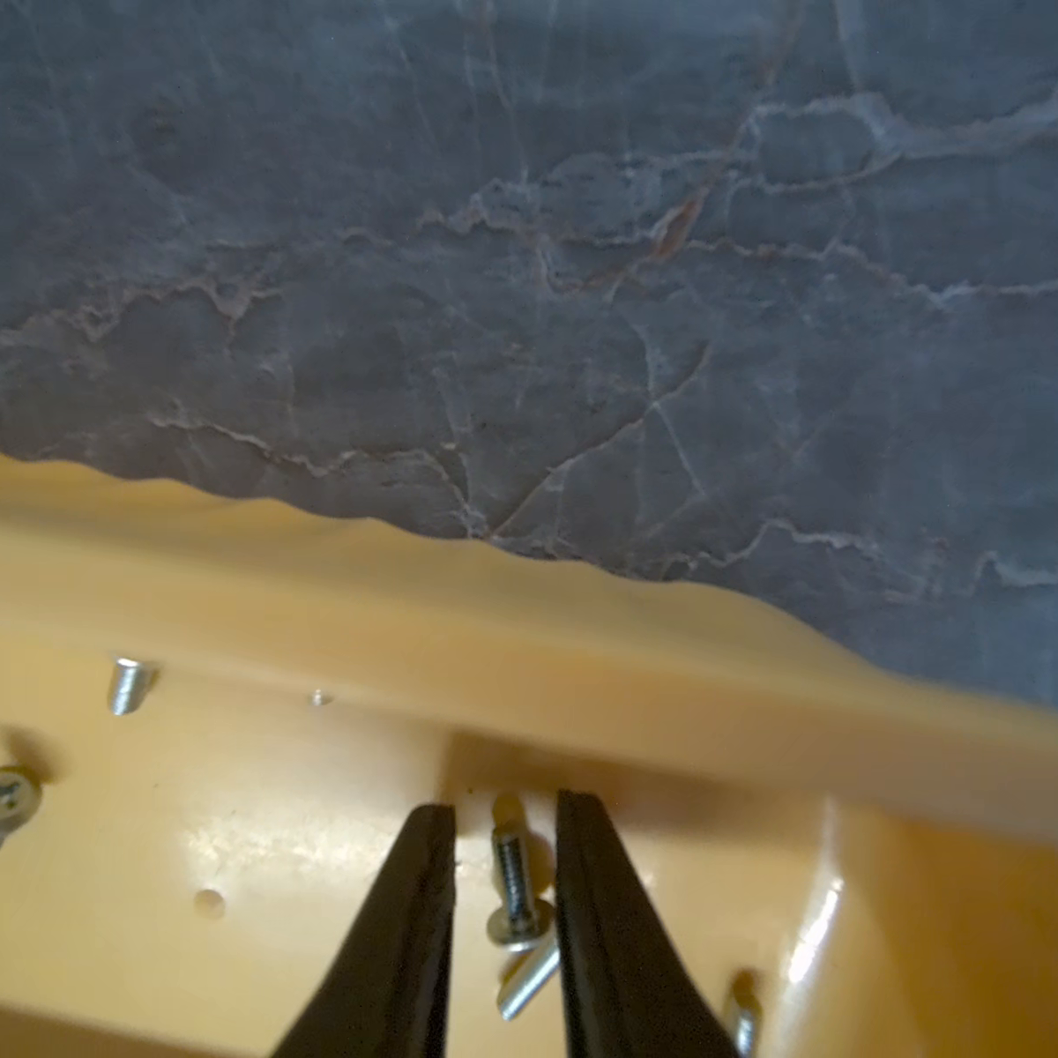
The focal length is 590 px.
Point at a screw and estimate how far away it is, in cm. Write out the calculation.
Position in the image: (521, 920)
Opposite edges: (518, 951), (525, 827)
Span in pixels = √((525 − 518)² + (951 − 827)²) = 124 px
Real span ≈ 2.0 cm
Depth = focal length × real span ÷ span in pixels = 590 × 2.0 ÷ 124 = 9.5 cm
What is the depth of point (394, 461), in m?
0.094
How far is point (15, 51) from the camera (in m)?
0.089
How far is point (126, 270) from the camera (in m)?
0.092
